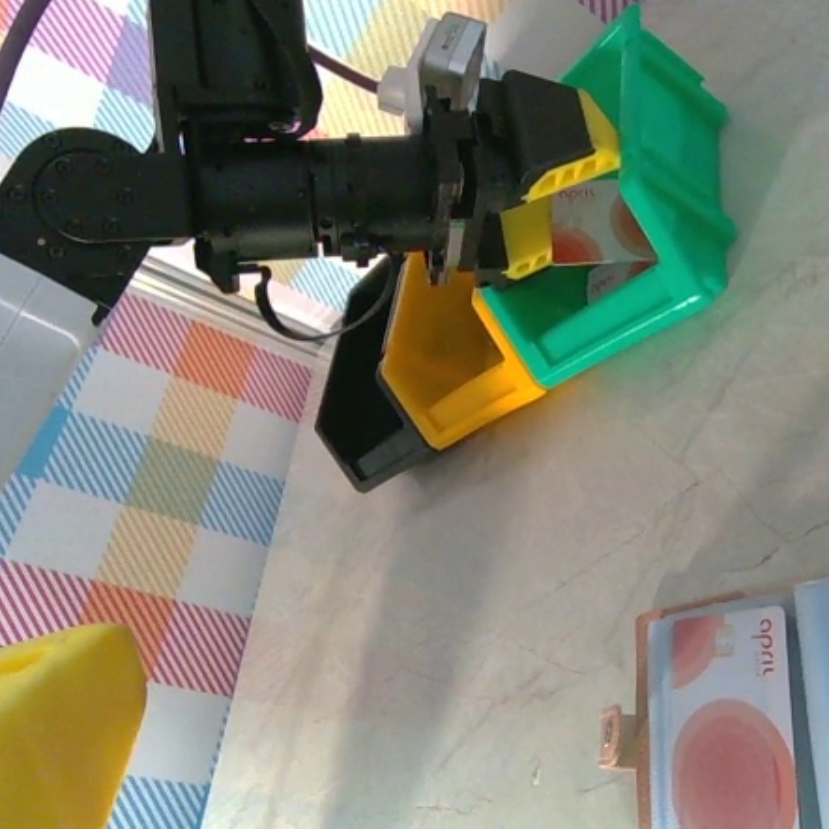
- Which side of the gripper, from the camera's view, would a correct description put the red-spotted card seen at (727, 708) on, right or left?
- Right.
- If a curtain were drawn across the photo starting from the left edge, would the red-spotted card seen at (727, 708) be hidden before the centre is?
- No.
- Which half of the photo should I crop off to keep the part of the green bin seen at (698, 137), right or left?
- Left.
